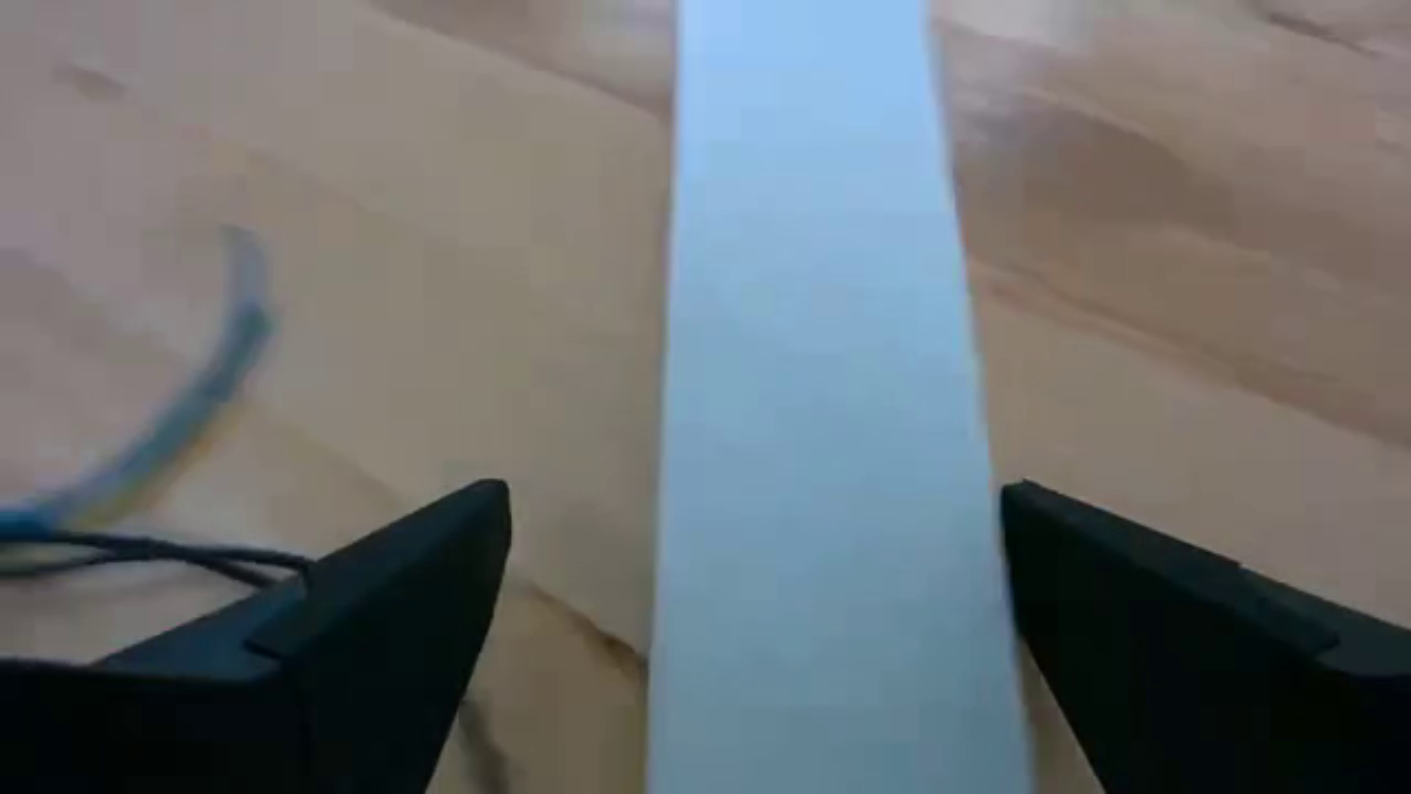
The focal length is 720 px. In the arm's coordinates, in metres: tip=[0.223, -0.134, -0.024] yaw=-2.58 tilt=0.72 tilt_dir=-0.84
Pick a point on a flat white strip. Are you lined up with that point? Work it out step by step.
Flat white strip: pixel (805, 398)
Spot straight below the gripper: (775, 519)
Gap right in the image ≈ 0.005 m
Gap up in the image ≈ 0.016 m
Image right, in the arm's axes = (cos(yaw), sin(yaw)) = (cos(-2.58), sin(-2.58)) = (-0.846, -0.533)
Image up, in the arm's axes = (-sin(yaw), cos(yaw)) = (0.533, -0.846)
Move = gap right × image right + gap up × image up = 0.005 × (-0.846, -0.533) + 0.016 × (0.533, -0.846) = (0.004, -0.016) m
Target = tip + move = (0.223, -0.134) + (0.004, -0.016) = (0.227, -0.150) m
Distance to move = √(0.004² + (-0.016)²) = 0.016 m
Lined up (within 0.02 m)? 0.016 < 0.02, so yes
